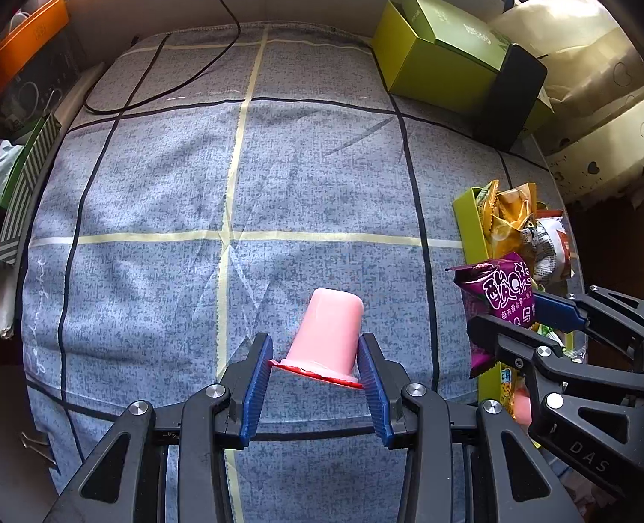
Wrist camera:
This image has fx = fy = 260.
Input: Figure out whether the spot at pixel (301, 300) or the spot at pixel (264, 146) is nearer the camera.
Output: The spot at pixel (301, 300).
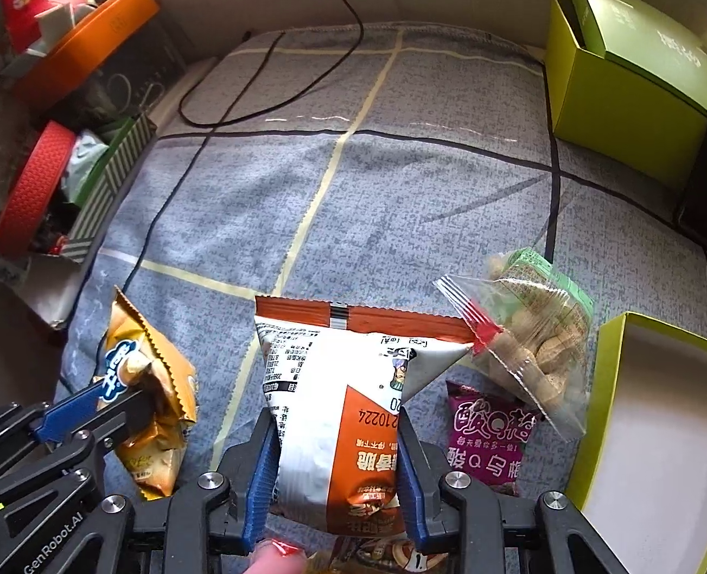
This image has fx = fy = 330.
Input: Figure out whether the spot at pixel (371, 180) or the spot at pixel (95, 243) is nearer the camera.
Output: The spot at pixel (371, 180).
